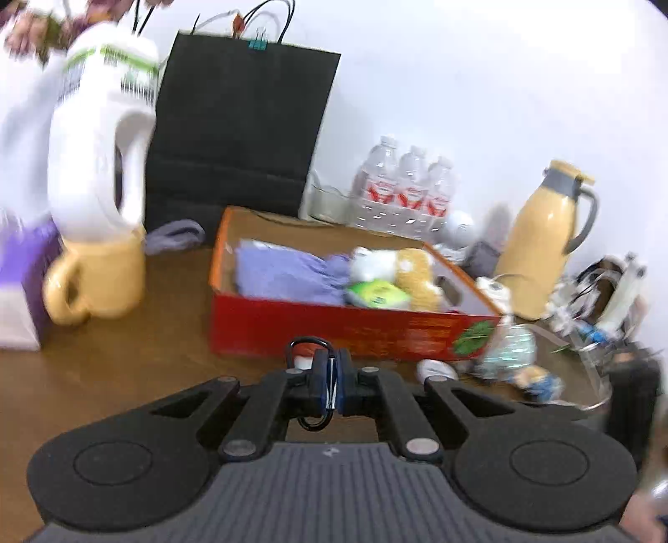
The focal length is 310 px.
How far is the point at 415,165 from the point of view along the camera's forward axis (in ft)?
1.773

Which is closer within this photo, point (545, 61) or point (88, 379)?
point (88, 379)

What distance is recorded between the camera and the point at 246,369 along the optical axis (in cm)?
26.2

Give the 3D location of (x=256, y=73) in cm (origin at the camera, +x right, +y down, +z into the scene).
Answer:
(-10.7, -28.8, 35.5)

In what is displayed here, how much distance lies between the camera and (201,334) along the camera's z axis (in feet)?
0.930

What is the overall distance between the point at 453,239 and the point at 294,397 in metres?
0.578

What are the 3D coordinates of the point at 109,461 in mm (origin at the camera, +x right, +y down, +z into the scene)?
(-46, 37, 44)

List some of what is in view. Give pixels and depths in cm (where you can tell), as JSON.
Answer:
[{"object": "yellow mug", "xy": [96, 279], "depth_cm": 23.1}, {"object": "black carabiner", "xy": [309, 347]}, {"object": "yellow thermos", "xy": [542, 241], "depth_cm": 47.7}, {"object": "red cardboard box", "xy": [334, 330], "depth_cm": 27.4}]

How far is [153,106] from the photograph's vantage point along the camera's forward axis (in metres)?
0.247

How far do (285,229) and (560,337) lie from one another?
562 millimetres

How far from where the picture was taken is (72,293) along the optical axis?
0.218 metres

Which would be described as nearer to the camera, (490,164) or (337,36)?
(337,36)

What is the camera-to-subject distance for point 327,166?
0.548m

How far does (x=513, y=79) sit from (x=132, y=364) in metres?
0.818

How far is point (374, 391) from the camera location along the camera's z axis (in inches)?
3.81

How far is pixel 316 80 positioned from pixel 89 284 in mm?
378

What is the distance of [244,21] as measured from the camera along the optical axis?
336 mm

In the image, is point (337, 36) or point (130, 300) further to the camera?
point (337, 36)
